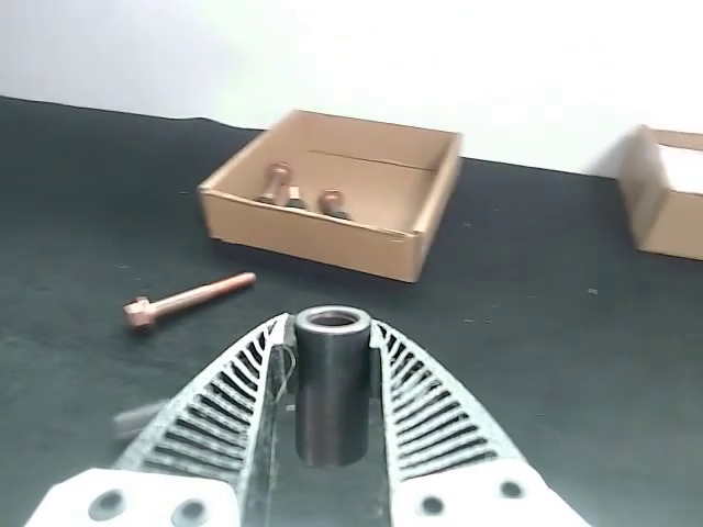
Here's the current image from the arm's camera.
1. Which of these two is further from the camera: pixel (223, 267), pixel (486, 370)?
Pixel (223, 267), I'd say.
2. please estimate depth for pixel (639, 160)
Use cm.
Roughly 38.7 centimeters from the viewpoint.
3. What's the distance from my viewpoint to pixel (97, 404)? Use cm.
25.0 centimeters.
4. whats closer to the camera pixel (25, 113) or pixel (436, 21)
Pixel (436, 21) is in front.
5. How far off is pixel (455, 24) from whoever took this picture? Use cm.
Around 40.1 centimeters.
